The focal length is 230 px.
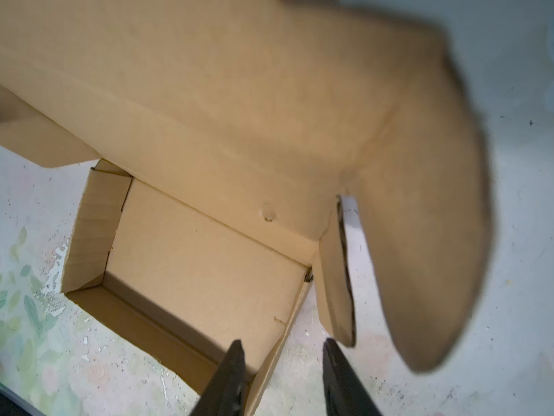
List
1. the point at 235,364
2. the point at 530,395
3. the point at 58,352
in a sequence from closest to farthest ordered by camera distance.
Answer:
the point at 235,364 < the point at 530,395 < the point at 58,352

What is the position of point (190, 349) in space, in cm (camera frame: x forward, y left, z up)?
(30.2, 11.3, -17.4)

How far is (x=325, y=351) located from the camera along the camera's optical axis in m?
0.083

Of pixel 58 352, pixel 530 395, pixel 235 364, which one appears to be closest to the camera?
pixel 235 364

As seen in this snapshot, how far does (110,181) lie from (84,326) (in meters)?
0.228

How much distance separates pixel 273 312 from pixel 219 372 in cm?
22.3

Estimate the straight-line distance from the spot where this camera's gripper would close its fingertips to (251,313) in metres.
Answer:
0.211

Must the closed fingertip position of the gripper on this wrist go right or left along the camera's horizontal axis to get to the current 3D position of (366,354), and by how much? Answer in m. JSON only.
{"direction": "right", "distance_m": 0.100}

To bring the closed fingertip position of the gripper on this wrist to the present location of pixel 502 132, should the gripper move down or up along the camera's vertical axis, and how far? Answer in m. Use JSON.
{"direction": "up", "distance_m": 0.123}

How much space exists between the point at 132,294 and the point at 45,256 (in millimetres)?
177

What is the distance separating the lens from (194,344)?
0.308 metres

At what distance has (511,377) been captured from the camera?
22.7cm

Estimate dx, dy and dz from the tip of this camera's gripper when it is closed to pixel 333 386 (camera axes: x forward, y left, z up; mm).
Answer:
(-23, -17, 2)

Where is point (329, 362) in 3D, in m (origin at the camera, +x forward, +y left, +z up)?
(0.078, -0.018, -0.049)

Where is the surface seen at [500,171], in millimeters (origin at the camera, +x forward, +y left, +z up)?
(234, -223, 34)

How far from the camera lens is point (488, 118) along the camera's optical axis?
0.778ft

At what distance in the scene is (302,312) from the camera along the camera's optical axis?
0.902 ft

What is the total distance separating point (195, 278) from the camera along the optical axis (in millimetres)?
308

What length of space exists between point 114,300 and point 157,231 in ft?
0.360

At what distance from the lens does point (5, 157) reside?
39.8 cm

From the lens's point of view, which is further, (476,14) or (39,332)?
(39,332)

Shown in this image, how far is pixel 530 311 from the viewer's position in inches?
8.85

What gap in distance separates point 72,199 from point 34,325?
0.689 ft

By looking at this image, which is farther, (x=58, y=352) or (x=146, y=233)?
(x=58, y=352)

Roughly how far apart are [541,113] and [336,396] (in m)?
0.316

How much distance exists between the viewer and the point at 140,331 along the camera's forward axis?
0.295 m
